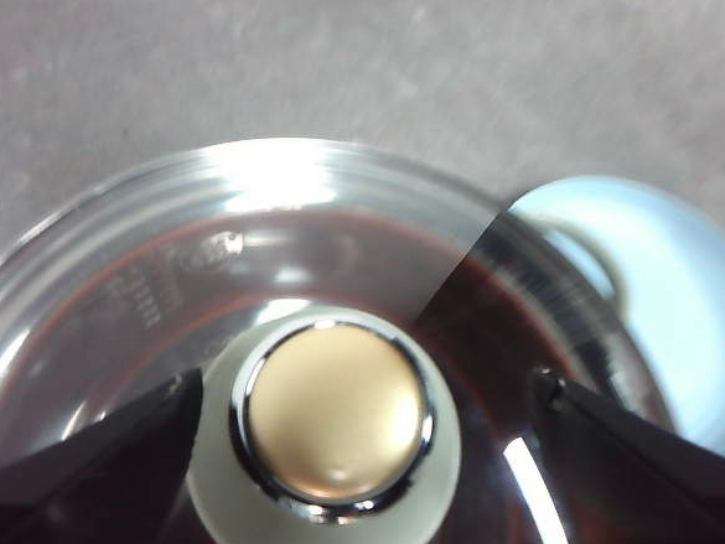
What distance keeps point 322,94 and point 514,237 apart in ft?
0.838

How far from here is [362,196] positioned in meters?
0.231

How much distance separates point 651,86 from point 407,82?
0.219 meters

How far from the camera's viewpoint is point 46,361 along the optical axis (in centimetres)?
19.5

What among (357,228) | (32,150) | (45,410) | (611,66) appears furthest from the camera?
(611,66)

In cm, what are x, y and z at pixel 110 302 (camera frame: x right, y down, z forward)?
(-9.0, 1.1, 20.3)

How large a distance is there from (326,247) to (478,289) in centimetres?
6.5

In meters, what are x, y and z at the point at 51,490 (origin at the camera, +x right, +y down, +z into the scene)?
(-0.044, 0.031, 0.081)

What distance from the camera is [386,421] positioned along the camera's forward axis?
0.126 m

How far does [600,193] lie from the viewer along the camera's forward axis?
0.408 m

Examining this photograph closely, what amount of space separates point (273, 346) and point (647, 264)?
1.129ft

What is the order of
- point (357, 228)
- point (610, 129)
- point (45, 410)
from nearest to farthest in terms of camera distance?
point (45, 410) < point (357, 228) < point (610, 129)

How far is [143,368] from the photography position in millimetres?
215

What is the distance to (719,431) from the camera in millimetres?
343

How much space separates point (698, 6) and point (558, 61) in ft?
0.642

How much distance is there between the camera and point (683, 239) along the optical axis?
1.318 feet

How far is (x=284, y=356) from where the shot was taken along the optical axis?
0.431 feet

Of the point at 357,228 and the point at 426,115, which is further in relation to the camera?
the point at 426,115

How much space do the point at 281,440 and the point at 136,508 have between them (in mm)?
31

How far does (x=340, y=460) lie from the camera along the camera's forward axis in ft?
0.397

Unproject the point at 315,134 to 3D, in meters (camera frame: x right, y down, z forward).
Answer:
(-0.035, -0.101, 0.413)

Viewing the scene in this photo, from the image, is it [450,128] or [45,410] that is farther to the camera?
[450,128]
